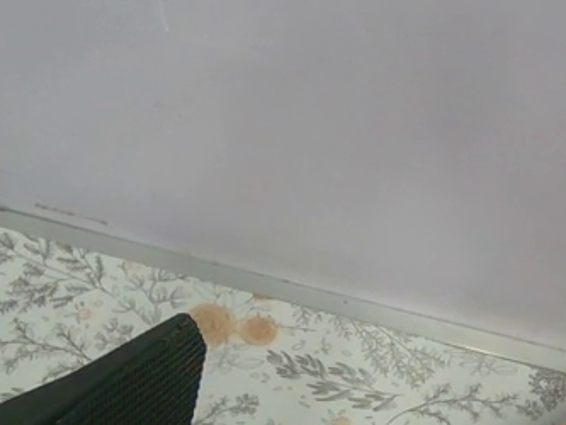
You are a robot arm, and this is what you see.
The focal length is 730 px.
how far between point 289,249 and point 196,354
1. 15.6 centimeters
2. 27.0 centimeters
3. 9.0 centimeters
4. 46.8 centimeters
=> 4
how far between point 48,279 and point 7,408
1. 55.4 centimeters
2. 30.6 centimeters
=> 1
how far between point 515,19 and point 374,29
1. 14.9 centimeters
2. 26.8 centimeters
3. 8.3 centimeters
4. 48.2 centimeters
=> 3
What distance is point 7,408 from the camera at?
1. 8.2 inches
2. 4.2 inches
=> 2
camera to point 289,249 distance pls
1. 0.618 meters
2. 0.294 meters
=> 1
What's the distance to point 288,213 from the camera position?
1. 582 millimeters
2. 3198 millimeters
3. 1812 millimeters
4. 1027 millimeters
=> 1
